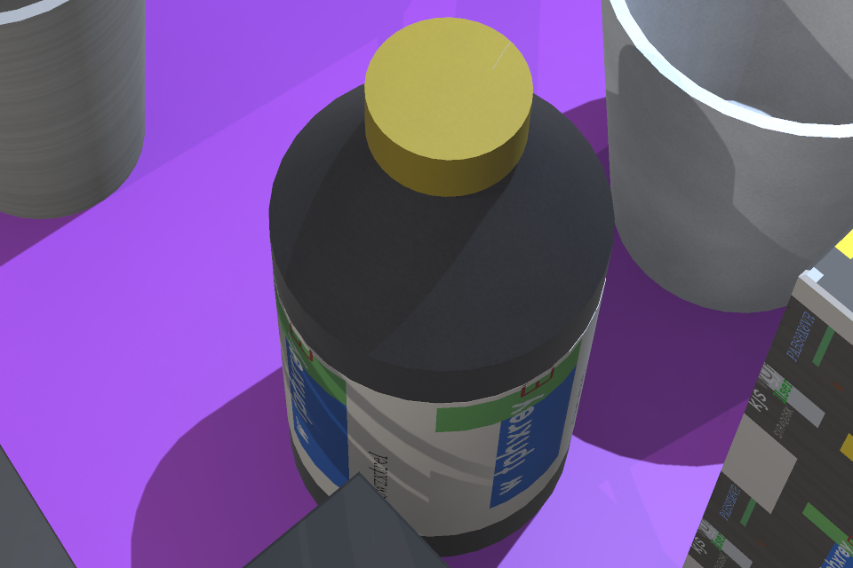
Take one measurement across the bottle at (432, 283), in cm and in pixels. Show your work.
True size: about 6.7 cm
Edge pixels: (271, 249), (596, 318)
Size in pixels = sqrt((596 - 271)^2 + (318 - 249)^2) = 332 px
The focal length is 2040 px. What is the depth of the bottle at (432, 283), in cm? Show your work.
Depth = focal length * true size / size in pixels = 2040 * 6.7 / 332 = 41.2 cm
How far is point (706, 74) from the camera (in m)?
0.527
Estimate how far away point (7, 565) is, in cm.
48.0
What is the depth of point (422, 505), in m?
0.452
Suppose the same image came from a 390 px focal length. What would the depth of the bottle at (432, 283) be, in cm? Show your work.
Depth = focal length * true size / size in pixels = 390 * 6.7 / 332 = 7.9 cm
